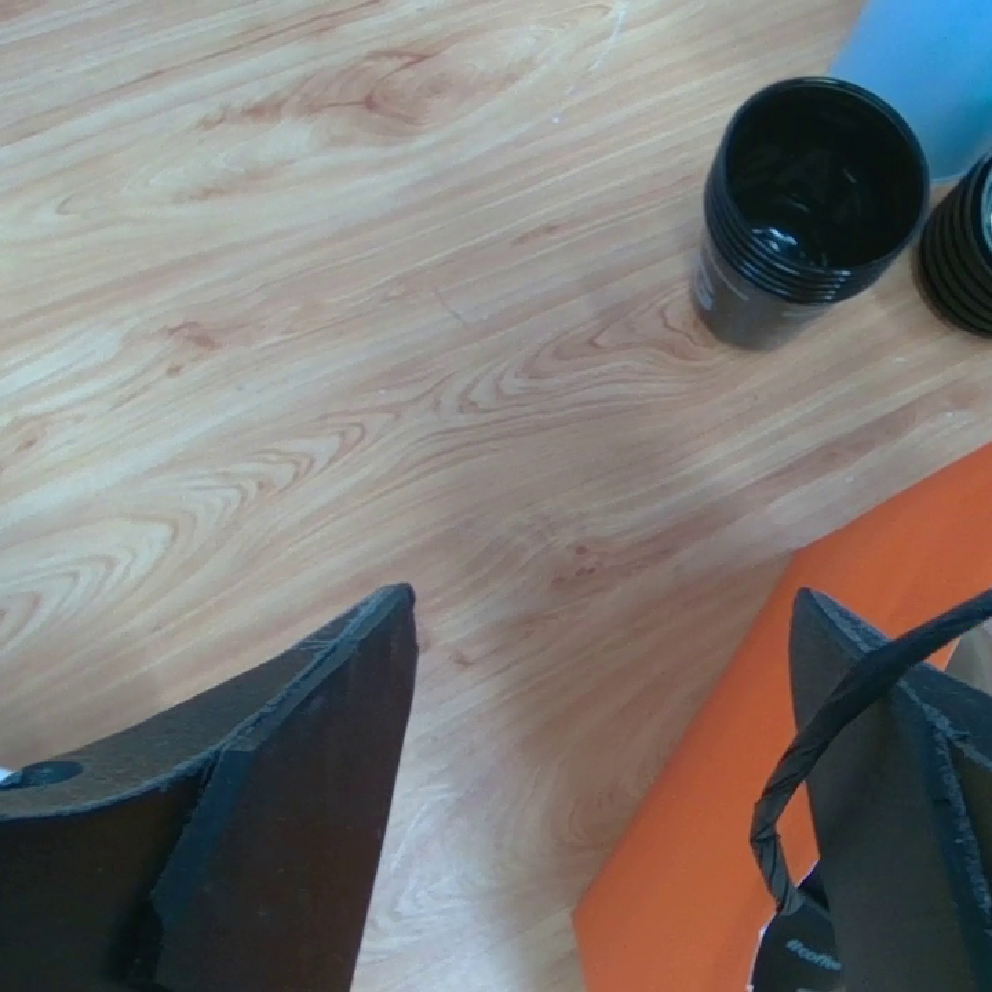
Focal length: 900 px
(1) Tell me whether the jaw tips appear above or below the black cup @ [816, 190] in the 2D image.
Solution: Below
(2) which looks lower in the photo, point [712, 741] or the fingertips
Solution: Point [712, 741]
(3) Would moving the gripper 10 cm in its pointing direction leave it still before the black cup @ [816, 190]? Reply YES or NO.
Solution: YES
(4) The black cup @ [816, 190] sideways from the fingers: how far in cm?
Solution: Right by 9.9 cm
